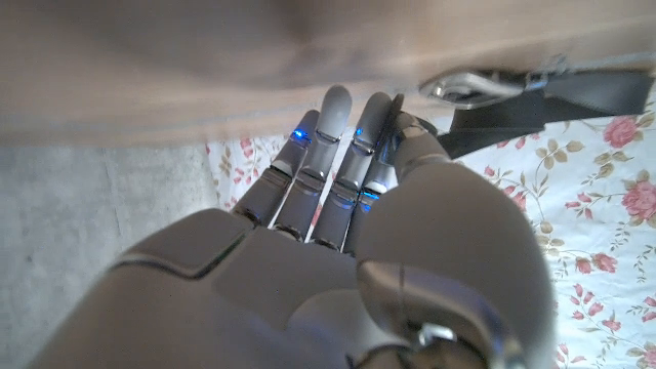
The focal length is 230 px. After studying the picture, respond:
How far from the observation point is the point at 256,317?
0.054 m

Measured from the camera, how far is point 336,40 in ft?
0.362

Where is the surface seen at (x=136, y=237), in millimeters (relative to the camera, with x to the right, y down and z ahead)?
(-422, 90, 491)

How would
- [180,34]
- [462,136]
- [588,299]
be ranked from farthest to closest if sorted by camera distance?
[588,299], [462,136], [180,34]

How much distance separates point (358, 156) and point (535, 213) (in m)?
0.507

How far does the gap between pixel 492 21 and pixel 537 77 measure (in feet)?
0.422

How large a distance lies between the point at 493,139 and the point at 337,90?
0.251 meters

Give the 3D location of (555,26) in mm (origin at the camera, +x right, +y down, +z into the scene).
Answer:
(112, -77, 114)

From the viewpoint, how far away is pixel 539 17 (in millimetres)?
105

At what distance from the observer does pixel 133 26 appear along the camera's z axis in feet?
0.284

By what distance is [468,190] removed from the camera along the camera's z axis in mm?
58

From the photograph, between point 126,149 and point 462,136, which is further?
point 126,149

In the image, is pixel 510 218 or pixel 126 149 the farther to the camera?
pixel 126 149

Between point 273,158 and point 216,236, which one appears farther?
point 273,158

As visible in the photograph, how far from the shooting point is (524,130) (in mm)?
232

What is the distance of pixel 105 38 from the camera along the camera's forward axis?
93 mm

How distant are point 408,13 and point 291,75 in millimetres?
82

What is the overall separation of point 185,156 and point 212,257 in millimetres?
673

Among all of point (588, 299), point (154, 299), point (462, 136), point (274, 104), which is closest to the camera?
point (154, 299)

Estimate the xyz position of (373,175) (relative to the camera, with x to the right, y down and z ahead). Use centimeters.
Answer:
(2.3, -0.8, 12.5)

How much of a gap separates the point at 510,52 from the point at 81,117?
0.351 m

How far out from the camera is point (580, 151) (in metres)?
0.417

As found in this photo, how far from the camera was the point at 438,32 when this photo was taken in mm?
111
